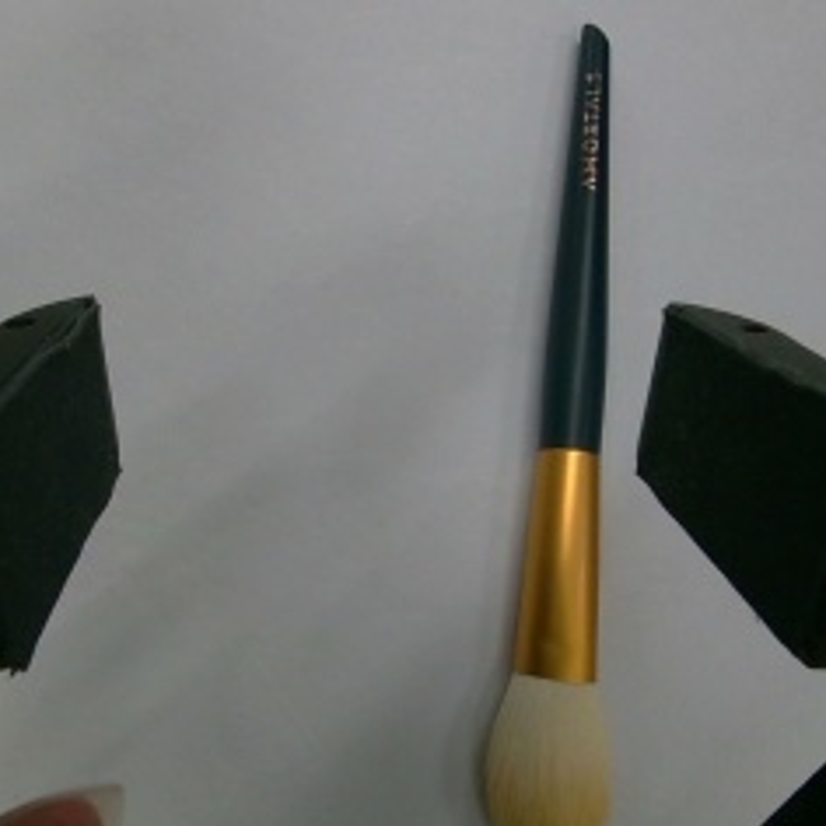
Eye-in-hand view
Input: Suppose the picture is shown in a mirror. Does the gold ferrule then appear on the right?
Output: no
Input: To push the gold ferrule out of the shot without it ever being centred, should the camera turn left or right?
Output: left
